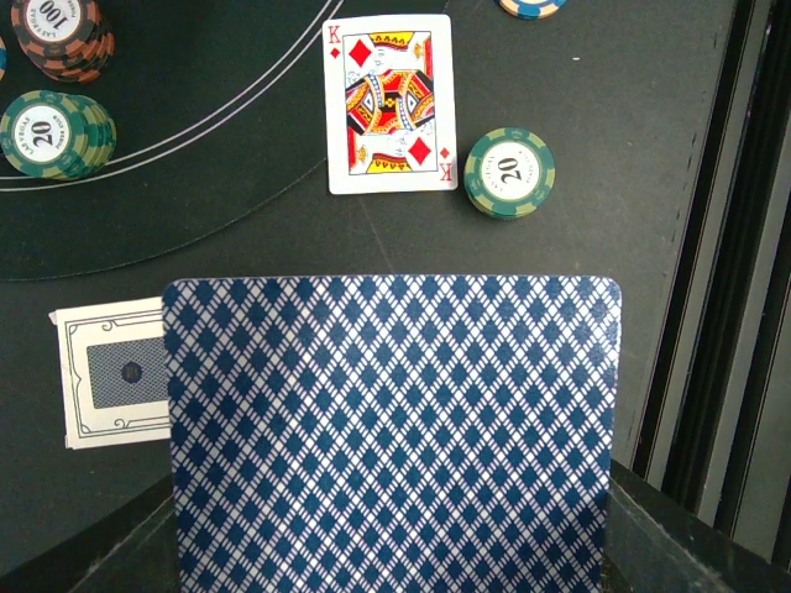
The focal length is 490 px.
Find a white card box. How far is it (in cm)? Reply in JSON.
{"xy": [110, 377], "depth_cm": 21.7}
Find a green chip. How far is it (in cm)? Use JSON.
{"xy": [509, 173], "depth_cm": 21.7}
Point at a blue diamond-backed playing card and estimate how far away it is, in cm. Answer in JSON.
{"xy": [389, 434], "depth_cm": 6.7}
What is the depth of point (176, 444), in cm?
6.4
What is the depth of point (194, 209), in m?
0.235
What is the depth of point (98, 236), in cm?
23.6
